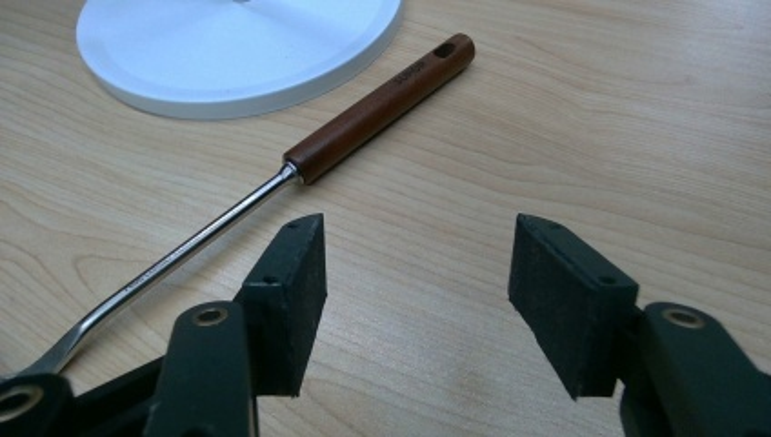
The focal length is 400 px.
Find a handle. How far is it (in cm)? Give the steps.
Location: (373, 113)
Edges: (373, 94), (392, 120)
Size in pixels = sqrt((392 - 373)^2 + (120 - 94)^2) = 32 px
Real size ≈ 1.6 cm
Depth = focal length * real size / size in pixels = 400 * 1.6 / 32 = 20.0 cm
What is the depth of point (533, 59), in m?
0.230
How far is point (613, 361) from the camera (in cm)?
7.2
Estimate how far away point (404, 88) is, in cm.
19.8
